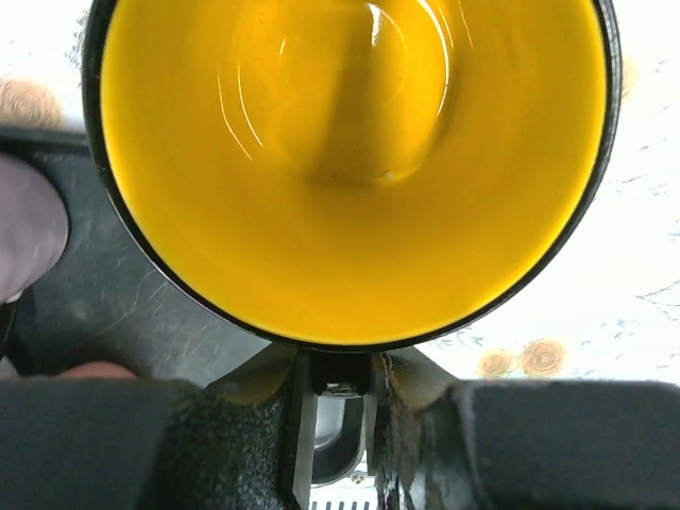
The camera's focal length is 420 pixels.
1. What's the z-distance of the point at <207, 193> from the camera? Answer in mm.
103
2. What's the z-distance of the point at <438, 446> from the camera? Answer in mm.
38
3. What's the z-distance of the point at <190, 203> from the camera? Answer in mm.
95
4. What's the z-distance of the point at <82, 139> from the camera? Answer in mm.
224
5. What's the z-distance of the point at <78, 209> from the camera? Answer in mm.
256
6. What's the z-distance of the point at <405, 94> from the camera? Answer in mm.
138
